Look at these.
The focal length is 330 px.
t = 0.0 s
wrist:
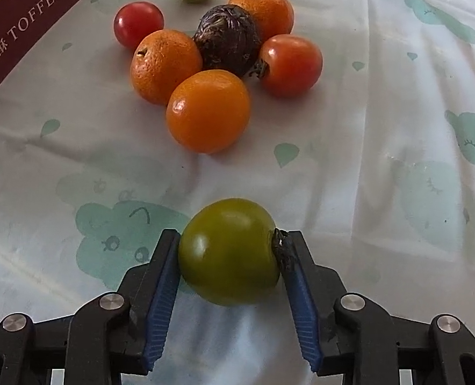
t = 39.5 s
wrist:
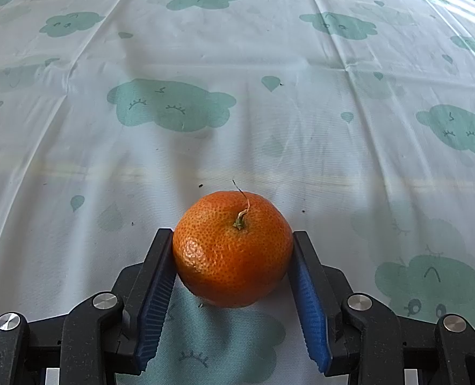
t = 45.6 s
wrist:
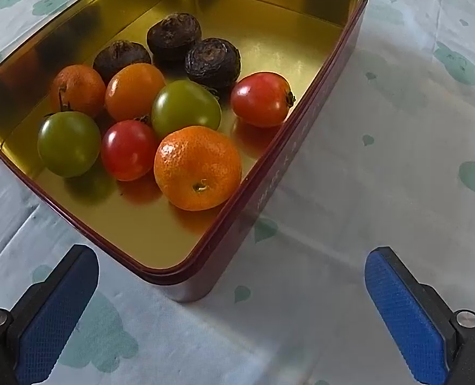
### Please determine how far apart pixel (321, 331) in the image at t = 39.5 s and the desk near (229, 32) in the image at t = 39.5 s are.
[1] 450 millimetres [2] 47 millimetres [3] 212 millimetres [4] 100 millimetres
3

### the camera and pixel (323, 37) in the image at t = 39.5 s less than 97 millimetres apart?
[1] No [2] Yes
1

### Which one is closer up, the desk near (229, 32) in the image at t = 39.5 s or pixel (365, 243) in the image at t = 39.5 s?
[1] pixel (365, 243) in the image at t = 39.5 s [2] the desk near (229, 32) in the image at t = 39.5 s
1

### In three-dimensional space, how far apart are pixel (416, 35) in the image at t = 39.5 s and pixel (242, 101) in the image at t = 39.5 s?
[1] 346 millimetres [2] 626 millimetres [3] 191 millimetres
3

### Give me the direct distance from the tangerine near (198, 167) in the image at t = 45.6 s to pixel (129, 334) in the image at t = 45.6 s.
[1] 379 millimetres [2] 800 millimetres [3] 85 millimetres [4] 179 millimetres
3

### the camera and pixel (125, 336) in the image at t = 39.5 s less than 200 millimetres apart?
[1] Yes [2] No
1

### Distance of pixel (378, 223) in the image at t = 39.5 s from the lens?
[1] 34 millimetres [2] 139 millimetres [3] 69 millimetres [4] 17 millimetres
2

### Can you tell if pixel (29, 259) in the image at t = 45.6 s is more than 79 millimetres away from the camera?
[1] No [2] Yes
2

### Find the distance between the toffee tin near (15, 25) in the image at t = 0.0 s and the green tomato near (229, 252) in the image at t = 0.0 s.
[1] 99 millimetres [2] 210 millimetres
2

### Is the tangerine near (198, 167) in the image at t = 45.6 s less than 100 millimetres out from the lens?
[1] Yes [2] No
2

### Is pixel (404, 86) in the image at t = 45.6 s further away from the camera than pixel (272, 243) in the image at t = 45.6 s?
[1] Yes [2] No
1

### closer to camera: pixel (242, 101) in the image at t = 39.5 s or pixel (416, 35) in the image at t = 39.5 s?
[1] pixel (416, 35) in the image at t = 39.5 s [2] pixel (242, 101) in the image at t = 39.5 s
2

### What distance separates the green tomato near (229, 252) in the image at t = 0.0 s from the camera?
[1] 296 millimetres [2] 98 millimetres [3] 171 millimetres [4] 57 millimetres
2

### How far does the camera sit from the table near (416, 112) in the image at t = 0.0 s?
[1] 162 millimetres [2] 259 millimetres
1

